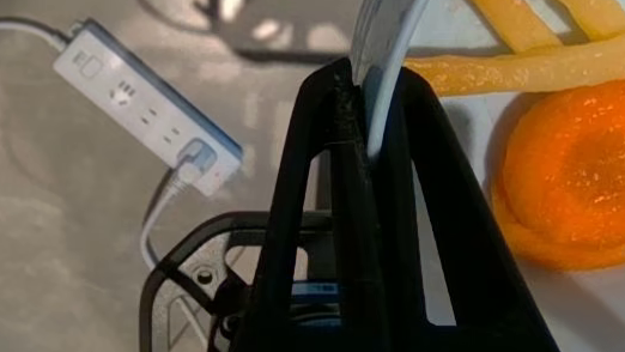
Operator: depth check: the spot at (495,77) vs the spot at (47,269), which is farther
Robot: the spot at (47,269)
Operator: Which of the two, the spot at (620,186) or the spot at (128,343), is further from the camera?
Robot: the spot at (128,343)
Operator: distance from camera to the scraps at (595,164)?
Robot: roughly 8.0 inches
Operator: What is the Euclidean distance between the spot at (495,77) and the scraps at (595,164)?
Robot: roughly 1.5 inches
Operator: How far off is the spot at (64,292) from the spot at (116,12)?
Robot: roughly 13.4 inches
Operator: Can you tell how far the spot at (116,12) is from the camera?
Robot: roughly 30.5 inches
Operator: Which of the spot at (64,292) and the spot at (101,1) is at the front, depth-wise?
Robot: the spot at (101,1)
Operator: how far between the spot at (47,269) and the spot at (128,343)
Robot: roughly 5.3 inches
